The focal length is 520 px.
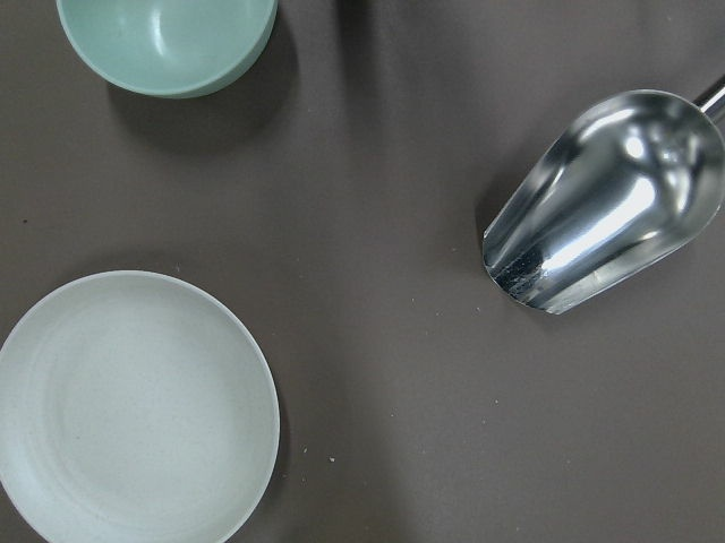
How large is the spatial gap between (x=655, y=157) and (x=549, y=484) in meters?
0.22

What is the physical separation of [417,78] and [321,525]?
0.31 metres

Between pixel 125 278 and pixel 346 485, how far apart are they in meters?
0.20

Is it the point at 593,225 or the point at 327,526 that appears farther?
the point at 327,526

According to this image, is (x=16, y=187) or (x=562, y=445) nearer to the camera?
(x=562, y=445)

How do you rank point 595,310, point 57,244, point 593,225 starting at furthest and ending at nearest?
point 57,244 → point 595,310 → point 593,225

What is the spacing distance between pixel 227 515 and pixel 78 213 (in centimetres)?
23.4

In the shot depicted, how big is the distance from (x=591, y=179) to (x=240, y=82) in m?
0.24

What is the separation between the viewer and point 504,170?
0.35 meters

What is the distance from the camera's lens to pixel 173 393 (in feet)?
1.19

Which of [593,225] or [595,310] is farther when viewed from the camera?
[595,310]

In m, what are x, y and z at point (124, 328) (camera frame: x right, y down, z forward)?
(-0.166, 0.041, 0.363)

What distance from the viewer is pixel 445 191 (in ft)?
1.15

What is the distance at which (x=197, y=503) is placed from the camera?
359mm

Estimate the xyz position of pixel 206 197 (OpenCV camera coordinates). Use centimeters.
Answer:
(-10.9, -5.0, 36.3)

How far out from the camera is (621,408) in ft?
1.13

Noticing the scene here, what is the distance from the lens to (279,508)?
14.25 inches

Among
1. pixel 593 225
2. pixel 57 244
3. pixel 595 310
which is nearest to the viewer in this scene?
pixel 593 225

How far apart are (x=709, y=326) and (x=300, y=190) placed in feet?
0.93

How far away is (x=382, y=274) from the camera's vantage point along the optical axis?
355 millimetres

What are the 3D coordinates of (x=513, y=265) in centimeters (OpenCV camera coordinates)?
(9.6, -0.3, 33.7)

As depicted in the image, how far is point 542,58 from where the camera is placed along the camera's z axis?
1.133ft

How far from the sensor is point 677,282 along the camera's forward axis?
1.117 feet
